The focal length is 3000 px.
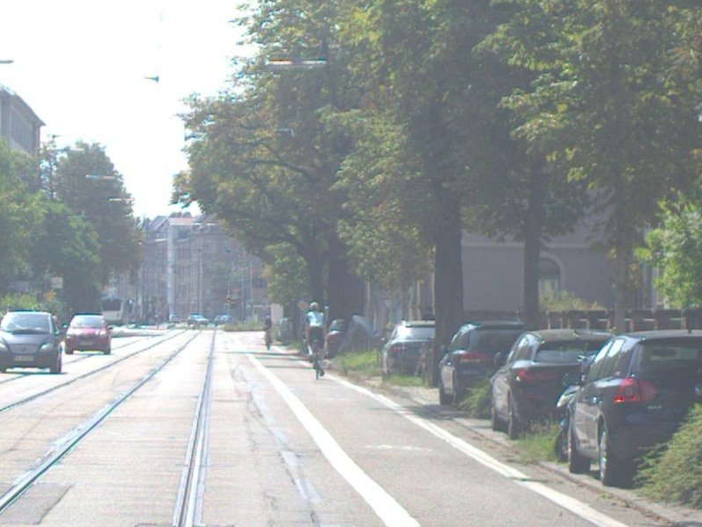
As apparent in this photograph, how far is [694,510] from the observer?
25337mm

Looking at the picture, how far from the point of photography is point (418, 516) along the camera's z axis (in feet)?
74.9

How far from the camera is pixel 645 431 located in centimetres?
2873

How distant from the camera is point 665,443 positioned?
28.7m

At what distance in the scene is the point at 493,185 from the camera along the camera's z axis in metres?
47.8

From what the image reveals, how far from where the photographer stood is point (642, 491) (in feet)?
92.6
